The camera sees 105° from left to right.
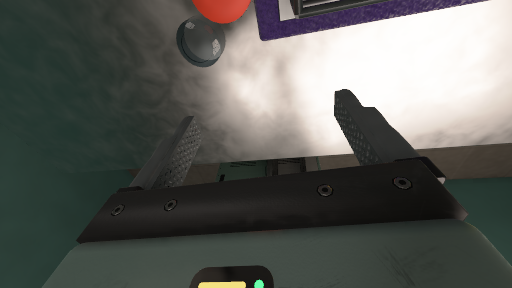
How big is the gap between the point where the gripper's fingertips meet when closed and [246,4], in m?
0.15

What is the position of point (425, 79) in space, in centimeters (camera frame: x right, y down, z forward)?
(32.2, -12.3, 37.5)

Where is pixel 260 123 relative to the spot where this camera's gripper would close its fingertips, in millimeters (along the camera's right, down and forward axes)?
(6, -28, 326)

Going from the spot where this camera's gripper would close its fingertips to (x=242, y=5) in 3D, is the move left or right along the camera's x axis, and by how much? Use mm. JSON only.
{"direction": "left", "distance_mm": 20}

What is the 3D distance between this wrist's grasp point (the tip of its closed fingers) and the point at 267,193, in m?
0.10

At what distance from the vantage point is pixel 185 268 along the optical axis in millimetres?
48

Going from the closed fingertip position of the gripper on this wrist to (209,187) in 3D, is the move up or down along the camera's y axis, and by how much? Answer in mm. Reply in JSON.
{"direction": "down", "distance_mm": 37}

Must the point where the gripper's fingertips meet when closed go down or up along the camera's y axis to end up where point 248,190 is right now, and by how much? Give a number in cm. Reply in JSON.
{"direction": "down", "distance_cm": 3.7}

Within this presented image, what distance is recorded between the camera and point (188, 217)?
0.06m

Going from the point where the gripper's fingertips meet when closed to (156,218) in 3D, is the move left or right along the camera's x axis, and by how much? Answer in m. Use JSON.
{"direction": "left", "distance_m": 0.037}

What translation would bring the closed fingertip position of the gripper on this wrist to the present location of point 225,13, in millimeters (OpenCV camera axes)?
(-39, -123, 68)

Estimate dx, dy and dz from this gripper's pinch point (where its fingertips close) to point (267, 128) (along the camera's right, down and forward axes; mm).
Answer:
(23, -16, 334)

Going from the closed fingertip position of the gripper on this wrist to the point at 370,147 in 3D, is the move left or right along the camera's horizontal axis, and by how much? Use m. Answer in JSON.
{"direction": "right", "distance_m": 0.046}

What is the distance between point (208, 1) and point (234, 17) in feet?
0.10

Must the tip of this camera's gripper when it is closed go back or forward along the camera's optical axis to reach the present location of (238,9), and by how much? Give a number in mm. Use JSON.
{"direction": "forward", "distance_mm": 66}

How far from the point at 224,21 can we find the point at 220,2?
0.02 meters

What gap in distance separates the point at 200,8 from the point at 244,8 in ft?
0.16

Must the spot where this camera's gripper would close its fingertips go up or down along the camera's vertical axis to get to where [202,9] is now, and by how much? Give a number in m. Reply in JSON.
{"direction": "up", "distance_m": 0.128}

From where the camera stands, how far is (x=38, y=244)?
4.522 ft

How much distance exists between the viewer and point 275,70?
0.39m
